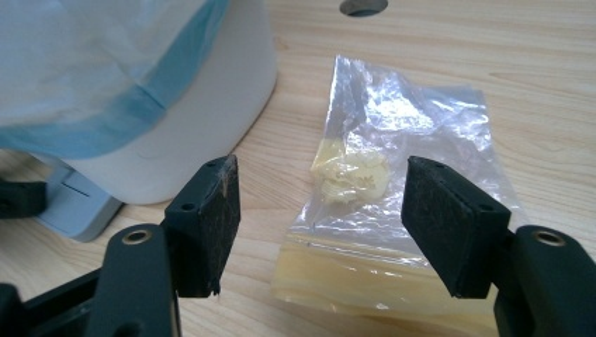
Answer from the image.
Is the separation between the bag located at (x=394, y=176) and the camera under 0.1 m? (Y/N)
N
Is the separation between the spot at (x=145, y=62) and the camera under 0.3 m? (Y/N)
Y
Is the separation between the spot at (x=496, y=98) and the camera under 0.1 m? (Y/N)
N
Is the separation between the spot at (x=236, y=153) and the camera under 0.3 m? (Y/N)
Y
Is the separation between the spot at (x=27, y=216) and the camera under 0.4 m? (Y/N)
Y
Is the separation between the spot at (x=529, y=135) and the camera under 0.4 m? (Y/N)
Y
the depth at the spot at (x=45, y=104)? [meters] Roughly is fine.
0.12 m
